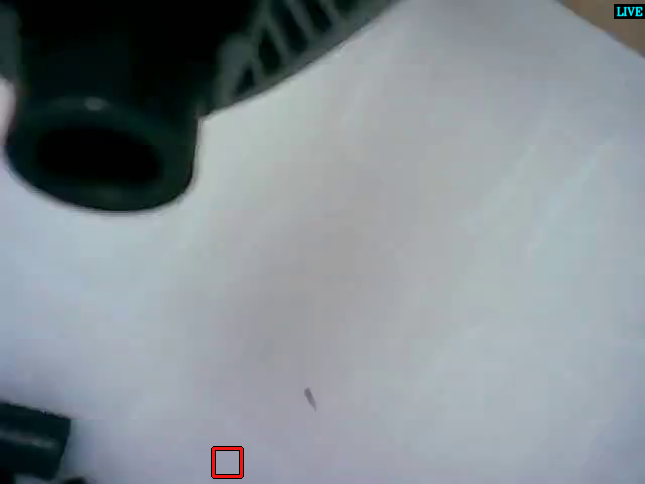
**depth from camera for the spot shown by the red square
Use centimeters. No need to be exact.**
26

